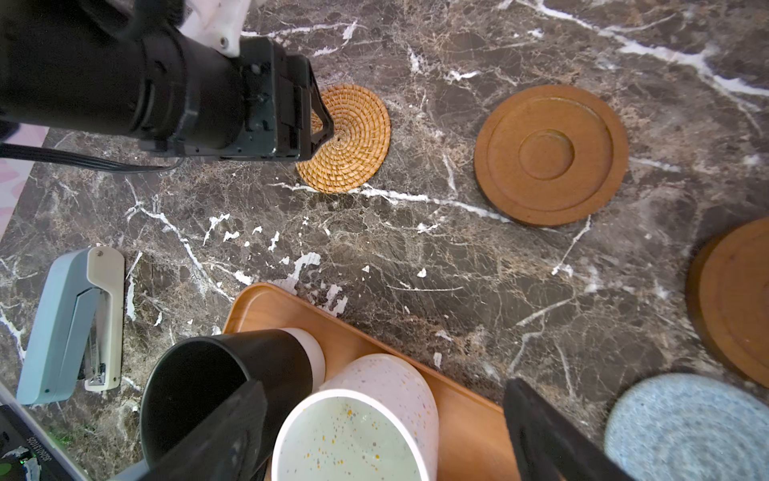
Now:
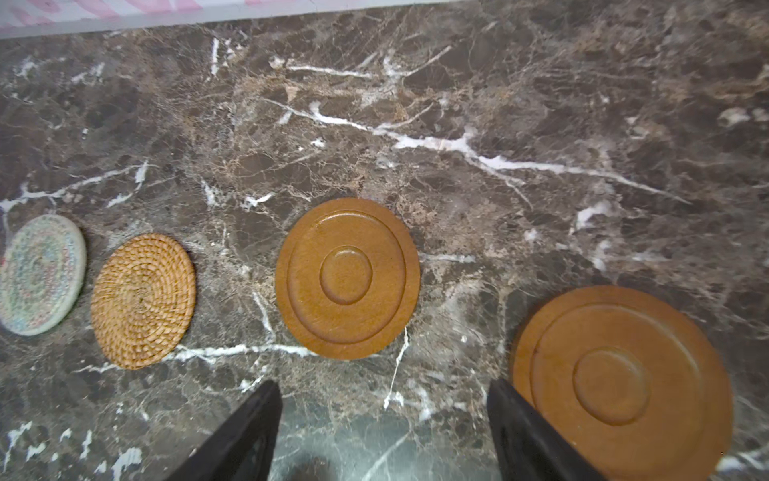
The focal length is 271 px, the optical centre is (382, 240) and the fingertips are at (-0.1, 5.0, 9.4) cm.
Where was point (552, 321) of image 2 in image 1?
[757, 235]
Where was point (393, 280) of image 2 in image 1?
[595, 168]
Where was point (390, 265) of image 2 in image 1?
[595, 154]
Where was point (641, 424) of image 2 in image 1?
out of view
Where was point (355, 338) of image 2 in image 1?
[544, 208]
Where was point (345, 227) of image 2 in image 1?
[555, 112]
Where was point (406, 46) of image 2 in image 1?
out of view
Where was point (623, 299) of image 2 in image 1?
out of view
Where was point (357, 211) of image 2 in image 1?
[573, 99]
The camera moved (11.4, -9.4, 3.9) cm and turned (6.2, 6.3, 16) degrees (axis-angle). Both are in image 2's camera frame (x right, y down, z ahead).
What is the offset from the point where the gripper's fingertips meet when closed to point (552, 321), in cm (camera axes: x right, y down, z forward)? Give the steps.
Match in image 1: (757, 235)
Lens distortion: small
Corrected for the turn = (757, 235) rotated by (-6.2, -6.3, -16) degrees = (668, 177)
Disparity in y = 177 − 321 = -144 px
Pixels from centre = 177 − 240 = -63 px
Depth = (focal length × move down − pixels from centre × move ahead) / disparity = (271 × (-9.4) − (-63) × 3.9) / (-144) = (-2547.4 − (-245.7)) / (-144) = -2301.7 / (-144) = 16.0 cm
Right of the camera ≈ 10.1 cm
Down from the camera ≈ 4.5 cm
Offset = (right, down, depth) − fingertips = (10.1, 4.5, 16.0) − (-0.1, 5.0, 9.4) = (10.2, -0.5, 6.6) cm
Between the fingers? no
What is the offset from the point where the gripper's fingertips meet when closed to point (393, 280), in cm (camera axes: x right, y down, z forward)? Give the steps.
Match in image 1: (595, 168)
Lens distortion: small
Corrected for the turn = (595, 168) rotated by (-6.2, -6.3, -16) degrees = (525, 156)
Disparity in x = 525 − 393 = 132 px
Pixels from centre = 525 − 382 = 143 px
Depth = (focal length × move right − pixels from centre × move ahead) / disparity = (271 × 11.4 − 143 × 3.9) / 132 = (3089.4 − 557.7) / 132 = 2531.7 / 132 = 19.2 cm
Right of the camera ≈ 0.8 cm
Down from the camera ≈ 2.6 cm
Offset = (right, down, depth) − fingertips = (0.8, 2.6, 19.2) − (-0.1, 5.0, 9.4) = (0.9, -2.4, 9.8) cm
Between the fingers? no
